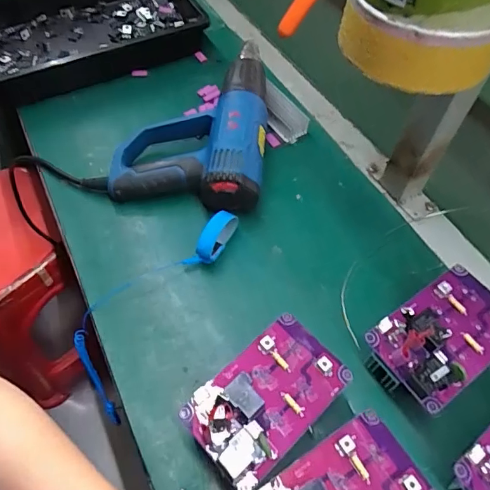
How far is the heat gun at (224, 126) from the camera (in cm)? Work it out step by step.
Edge pixels: (245, 43), (245, 214)
Physical span ~ 23.7 cm
Span in the image = 214 - 43 = 171 px
Focal length ~ 460 px
Distance = focal length * physical span / span in the image = 460 * 23.7 / 171 = 63.8 cm
